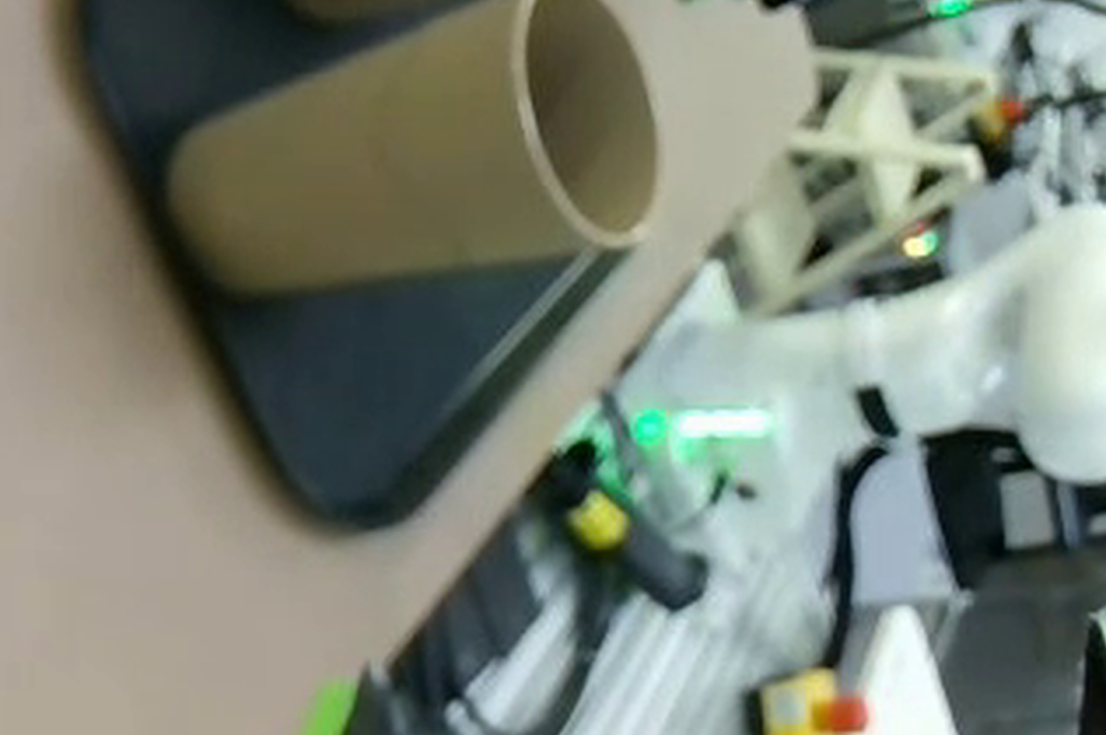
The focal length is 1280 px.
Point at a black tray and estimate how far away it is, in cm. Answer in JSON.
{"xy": [369, 386], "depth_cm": 50.8}
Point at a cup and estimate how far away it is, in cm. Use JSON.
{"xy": [477, 141], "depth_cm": 35.5}
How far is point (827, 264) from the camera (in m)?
2.31
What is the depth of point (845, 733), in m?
1.05
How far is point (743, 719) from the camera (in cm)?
107.1
